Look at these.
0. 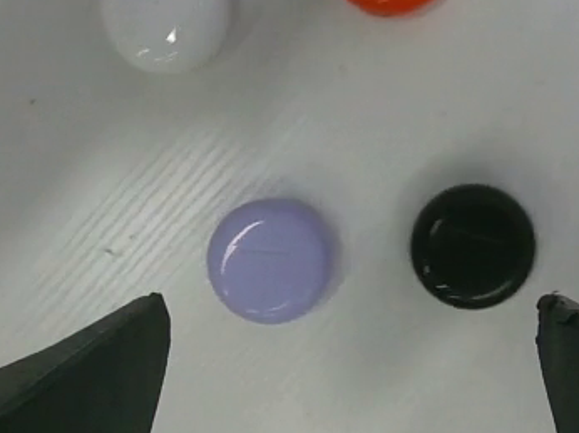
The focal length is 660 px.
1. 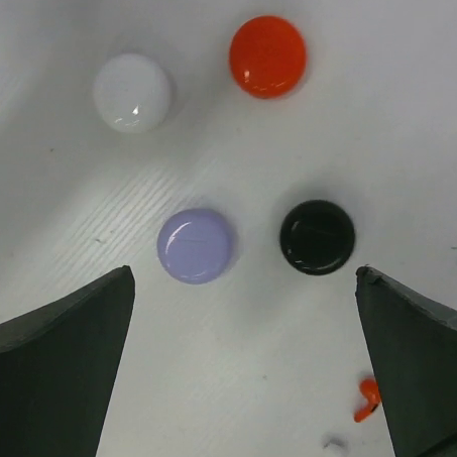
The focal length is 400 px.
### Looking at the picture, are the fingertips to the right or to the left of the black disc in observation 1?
Left

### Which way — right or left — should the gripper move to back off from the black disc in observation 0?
Left

